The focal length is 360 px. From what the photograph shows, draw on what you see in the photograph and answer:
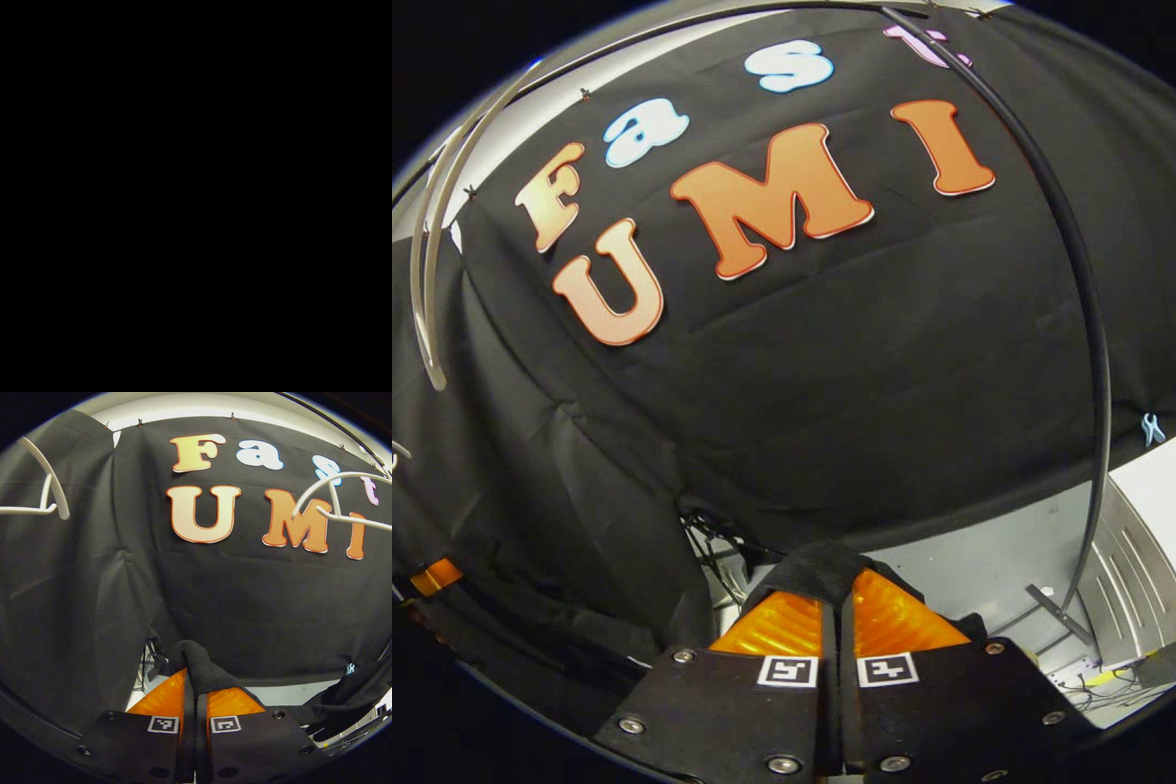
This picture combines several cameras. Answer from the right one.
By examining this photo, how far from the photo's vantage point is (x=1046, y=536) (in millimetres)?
879

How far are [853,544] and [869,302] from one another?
1011 millimetres

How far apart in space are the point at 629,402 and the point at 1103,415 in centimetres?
110.0

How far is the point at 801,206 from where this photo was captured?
0.672 meters

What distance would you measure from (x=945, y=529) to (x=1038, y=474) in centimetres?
43.0

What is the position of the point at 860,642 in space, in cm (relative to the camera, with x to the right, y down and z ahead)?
(2.0, 8.7, 7.7)

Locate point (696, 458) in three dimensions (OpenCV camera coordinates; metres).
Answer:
(-0.284, 0.239, 1.066)

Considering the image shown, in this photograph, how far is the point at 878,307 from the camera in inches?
29.83

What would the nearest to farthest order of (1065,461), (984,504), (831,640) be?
(831,640) → (1065,461) → (984,504)

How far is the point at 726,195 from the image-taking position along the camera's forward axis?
0.673 meters

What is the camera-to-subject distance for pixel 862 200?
0.645 metres

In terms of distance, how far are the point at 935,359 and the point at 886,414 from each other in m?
0.213

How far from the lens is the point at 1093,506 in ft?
1.001

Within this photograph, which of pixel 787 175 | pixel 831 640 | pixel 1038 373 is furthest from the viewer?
pixel 1038 373

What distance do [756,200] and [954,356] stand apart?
0.639m

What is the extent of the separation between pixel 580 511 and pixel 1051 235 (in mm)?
1471

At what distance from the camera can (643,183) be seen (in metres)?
0.671

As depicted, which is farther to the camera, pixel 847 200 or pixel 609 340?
pixel 609 340

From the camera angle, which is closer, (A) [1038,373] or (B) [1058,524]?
(A) [1038,373]

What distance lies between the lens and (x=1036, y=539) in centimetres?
90.4

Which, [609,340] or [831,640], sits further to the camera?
[609,340]

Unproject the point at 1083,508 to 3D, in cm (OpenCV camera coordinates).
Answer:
(109.6, 50.0, 85.9)

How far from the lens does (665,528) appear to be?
1048mm
